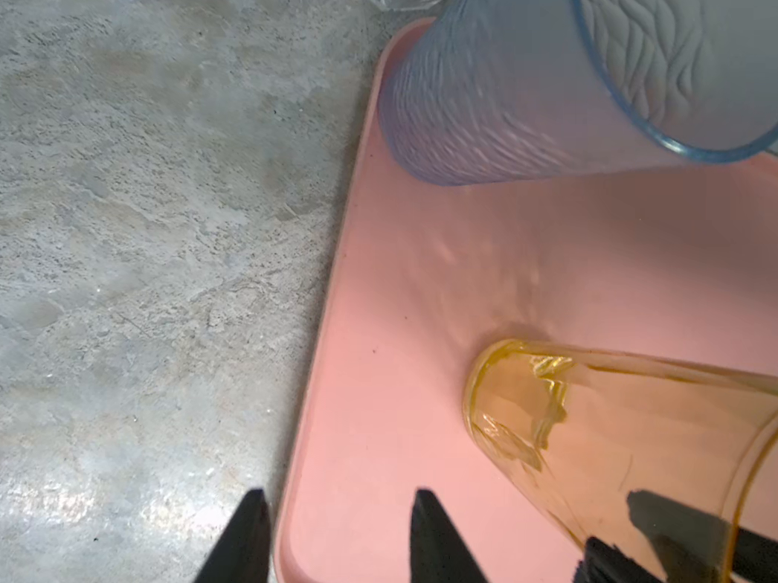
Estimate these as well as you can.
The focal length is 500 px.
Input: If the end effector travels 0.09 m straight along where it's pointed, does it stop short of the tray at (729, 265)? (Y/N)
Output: Y
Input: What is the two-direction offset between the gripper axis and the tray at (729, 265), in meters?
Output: Right 0.240 m, down 0.073 m
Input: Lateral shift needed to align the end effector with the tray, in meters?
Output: Right 0.240 m
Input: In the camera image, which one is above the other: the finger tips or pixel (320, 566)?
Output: The finger tips
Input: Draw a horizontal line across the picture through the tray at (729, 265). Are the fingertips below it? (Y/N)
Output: Y
